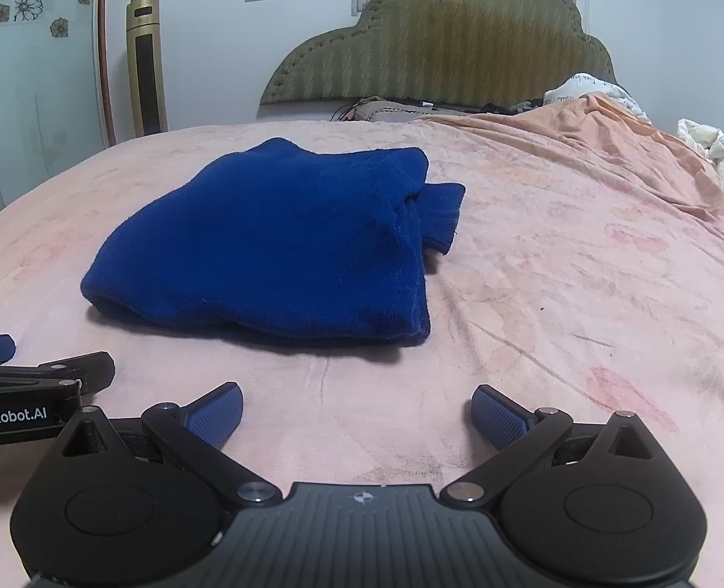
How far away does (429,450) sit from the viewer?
0.414ft

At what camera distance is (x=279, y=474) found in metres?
0.116

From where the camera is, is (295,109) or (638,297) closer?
(638,297)

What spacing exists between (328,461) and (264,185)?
7.38 inches

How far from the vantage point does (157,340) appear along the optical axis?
0.556ft

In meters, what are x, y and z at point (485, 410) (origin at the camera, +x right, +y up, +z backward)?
(0.044, -0.041, -0.117)

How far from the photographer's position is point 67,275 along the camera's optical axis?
22.0cm

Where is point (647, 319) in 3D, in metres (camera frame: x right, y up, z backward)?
(0.196, -0.016, -0.186)

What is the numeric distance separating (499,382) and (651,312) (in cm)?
15.2

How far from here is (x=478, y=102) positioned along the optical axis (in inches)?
56.41

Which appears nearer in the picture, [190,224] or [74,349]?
[74,349]

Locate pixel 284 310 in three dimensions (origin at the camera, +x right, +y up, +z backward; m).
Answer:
(-0.036, -0.008, -0.163)

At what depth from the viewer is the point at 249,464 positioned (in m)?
0.118

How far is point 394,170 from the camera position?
0.865ft

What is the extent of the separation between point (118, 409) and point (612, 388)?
24.0 cm

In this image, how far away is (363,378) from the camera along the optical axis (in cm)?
15.7

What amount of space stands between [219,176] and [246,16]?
143.1cm

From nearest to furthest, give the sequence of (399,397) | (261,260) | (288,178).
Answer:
(399,397)
(261,260)
(288,178)

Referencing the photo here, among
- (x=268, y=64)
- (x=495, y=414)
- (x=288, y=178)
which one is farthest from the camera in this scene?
(x=268, y=64)

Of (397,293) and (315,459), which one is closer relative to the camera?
(315,459)

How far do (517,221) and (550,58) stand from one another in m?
1.684

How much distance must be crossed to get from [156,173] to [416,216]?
0.407m

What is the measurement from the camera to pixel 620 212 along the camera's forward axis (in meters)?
0.338
